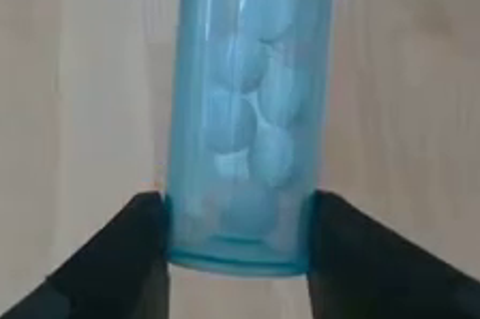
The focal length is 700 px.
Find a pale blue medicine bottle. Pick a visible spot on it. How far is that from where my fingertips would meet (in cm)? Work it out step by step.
Where the fingertips would meet: at (241, 228), depth ≈ 11.0 cm
Pale blue medicine bottle: at (251, 58), depth ≈ 9.7 cm
Ahead = object depth − fingertip depth = 9.7 − 11.0 = -1.3 cm
Right of the fingertips ≈ 0.0 cm
Down from the fingertips ≈ -2.6 cm
Total distance = √(ahead² + right² + down²) = √((-1.3)² + 0.0² + (-2.6)²) = 2.9 cm
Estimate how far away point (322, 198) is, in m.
0.103
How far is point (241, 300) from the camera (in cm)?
28.1
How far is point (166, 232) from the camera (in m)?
0.096
